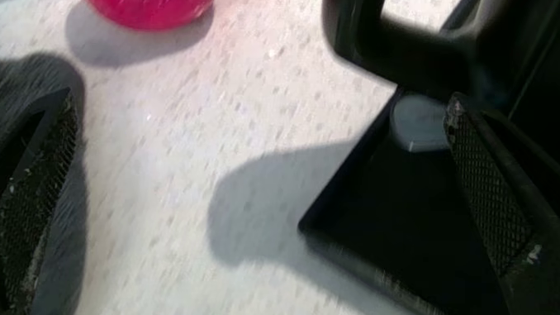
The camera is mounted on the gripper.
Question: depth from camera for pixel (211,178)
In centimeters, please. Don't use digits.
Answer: Twenty-four centimetres

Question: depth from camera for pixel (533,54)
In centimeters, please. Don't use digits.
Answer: Eighteen centimetres

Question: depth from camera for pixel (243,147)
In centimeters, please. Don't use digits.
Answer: Twenty-five centimetres

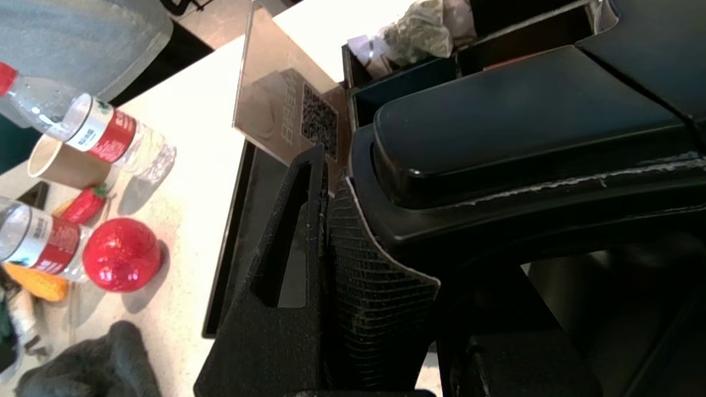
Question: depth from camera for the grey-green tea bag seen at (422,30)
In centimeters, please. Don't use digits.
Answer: Twenty-nine centimetres

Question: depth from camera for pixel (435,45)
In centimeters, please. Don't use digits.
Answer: Twenty-nine centimetres

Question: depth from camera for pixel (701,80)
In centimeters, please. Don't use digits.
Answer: Seven centimetres

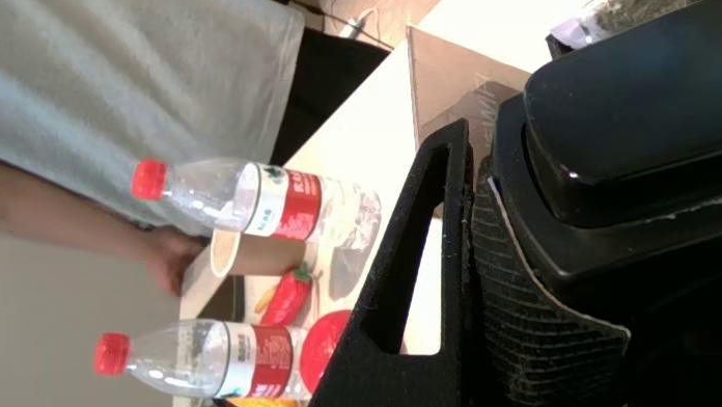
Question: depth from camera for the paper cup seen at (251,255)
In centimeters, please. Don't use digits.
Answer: Seventy-two centimetres

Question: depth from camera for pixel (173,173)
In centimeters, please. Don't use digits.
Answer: Sixty centimetres

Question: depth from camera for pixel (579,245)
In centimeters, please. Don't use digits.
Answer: Seven centimetres

